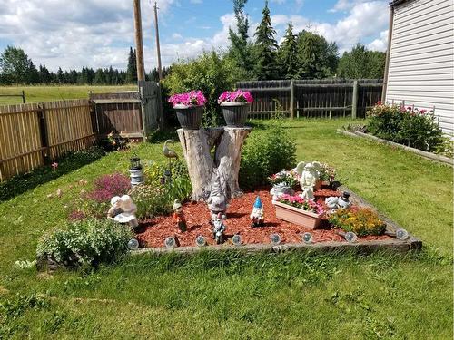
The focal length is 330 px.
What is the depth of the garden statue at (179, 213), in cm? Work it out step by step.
Opposite edges: (175, 199), (183, 232)
Real span ≈ 40.5 cm
Apparent span = √((183 − 175)² + (232 − 199)²) = 34 px
Depth = focal length × real span / apparent span = 330 × 40.5 / 34 = 393.1 cm
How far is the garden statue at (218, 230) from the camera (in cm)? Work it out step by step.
Opposite edges: (218, 212), (219, 244)
Real span ≈ 35.1 cm
Apparent span = √((219 − 218)² + (244 − 212)²) = 32 px
Depth = focal length × real span / apparent span = 330 × 35.1 / 32 = 362.0 cm
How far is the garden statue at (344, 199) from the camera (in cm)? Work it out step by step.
Opposite edges: (344, 191), (344, 208)
Real span ≈ 23.1 cm
Apparent span = 208 − 191 = 17 px
Depth = focal length × real span / apparent span = 330 × 23.1 / 17 = 448.4 cm
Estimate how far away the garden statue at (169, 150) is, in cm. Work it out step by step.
Opposite edges: (168, 139), (176, 159)
Real span ≈ 33.9 cm
Apparent span = √((176 − 168)² + (159 − 139)²) = 22 px
Depth = focal length × real span / apparent span = 330 × 33.9 / 22 = 508.5 cm
